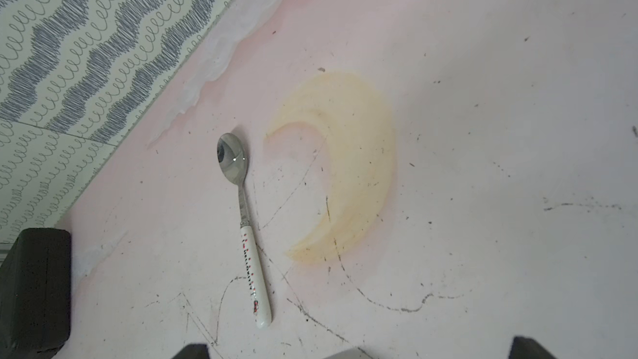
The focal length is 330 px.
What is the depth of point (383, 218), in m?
0.23
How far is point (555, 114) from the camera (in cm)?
17.7
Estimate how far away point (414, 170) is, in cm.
21.8
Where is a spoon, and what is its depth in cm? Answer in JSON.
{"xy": [232, 155], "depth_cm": 32.1}
